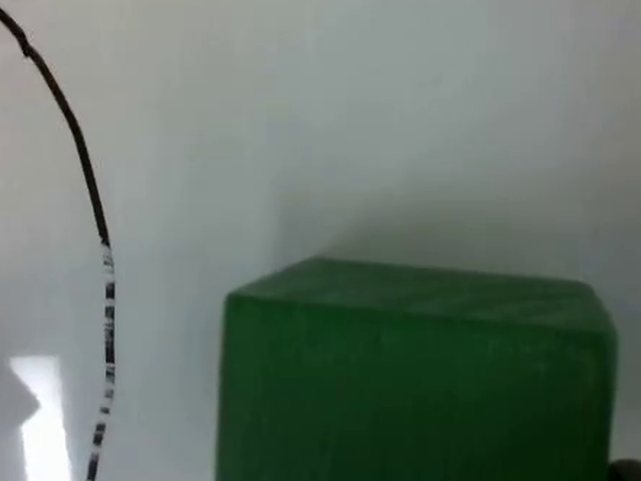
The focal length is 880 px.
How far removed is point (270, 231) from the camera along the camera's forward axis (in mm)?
170

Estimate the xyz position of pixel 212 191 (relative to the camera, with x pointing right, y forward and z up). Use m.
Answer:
(-0.021, 0.172, 0.009)

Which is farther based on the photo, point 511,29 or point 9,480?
point 9,480

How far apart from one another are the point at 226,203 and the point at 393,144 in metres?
0.03

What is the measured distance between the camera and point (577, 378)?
103 millimetres

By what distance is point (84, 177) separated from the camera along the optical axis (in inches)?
7.05

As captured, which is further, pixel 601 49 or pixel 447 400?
pixel 601 49

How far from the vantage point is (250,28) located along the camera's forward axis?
169 millimetres

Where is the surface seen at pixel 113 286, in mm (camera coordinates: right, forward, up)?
(-42, 179, -9)

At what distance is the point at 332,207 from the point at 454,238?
2.3 cm

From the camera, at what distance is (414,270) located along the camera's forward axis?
156 millimetres

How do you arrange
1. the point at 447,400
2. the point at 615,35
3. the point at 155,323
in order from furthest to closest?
1. the point at 155,323
2. the point at 615,35
3. the point at 447,400

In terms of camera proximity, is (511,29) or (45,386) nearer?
(511,29)

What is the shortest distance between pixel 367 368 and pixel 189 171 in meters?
0.08

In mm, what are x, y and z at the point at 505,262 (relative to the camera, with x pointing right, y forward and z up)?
(33, 159, -4)

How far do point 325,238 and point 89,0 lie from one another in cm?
6.6

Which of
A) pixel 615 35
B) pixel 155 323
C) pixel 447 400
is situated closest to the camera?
pixel 447 400

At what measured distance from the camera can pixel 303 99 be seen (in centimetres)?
16.7

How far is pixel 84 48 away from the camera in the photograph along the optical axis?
178 mm

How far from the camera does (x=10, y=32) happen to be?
18.1cm

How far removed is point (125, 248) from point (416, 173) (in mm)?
60

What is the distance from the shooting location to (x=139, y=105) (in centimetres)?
17.5

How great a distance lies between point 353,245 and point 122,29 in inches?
2.44
